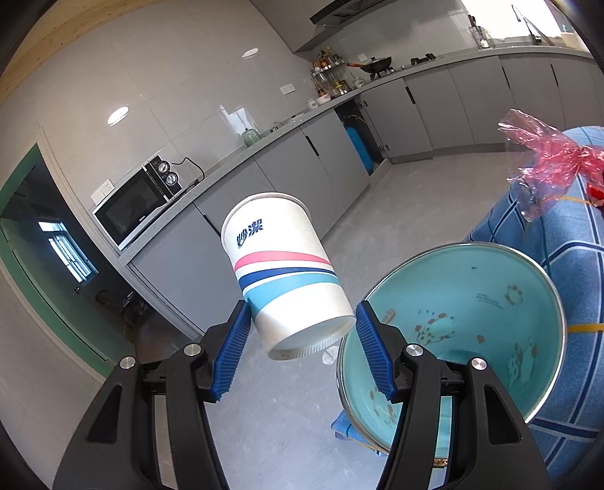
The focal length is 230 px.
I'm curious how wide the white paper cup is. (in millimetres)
50 millimeters

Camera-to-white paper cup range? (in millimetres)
108 millimeters

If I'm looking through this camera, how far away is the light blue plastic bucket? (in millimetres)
252 millimeters

